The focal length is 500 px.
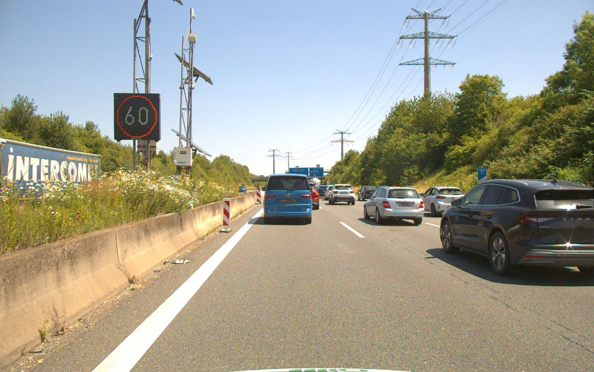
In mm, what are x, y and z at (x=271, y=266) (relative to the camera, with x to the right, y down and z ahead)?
(-566, 1472, 9262)

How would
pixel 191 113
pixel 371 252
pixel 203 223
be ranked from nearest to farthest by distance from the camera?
pixel 371 252 < pixel 203 223 < pixel 191 113

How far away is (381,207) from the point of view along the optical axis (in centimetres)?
1941

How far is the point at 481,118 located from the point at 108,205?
54.8 metres

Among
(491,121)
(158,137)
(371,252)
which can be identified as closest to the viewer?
(371,252)

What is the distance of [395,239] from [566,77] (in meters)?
37.8

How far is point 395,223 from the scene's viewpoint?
1985 centimetres

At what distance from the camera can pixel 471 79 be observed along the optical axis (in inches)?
2343

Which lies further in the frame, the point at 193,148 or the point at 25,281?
the point at 193,148

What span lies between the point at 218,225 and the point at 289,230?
8.19 feet

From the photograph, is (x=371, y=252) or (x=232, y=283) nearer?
(x=232, y=283)

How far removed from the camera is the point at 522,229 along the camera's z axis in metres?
7.98

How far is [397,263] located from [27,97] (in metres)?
57.2

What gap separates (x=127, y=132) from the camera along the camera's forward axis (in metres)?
12.5

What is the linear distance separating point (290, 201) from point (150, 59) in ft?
26.1

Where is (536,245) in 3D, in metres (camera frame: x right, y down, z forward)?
(3.64, 0.93, 7.74)

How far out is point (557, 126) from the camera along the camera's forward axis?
3476 centimetres

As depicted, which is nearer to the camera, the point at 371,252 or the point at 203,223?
the point at 371,252

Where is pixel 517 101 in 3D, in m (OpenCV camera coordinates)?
(23.80, -8.59, 55.15)

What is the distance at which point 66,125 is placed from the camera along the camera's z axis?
62.8 metres

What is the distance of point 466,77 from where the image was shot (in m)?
69.5

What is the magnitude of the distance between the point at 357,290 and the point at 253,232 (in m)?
8.91

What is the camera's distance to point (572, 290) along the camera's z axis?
731 centimetres
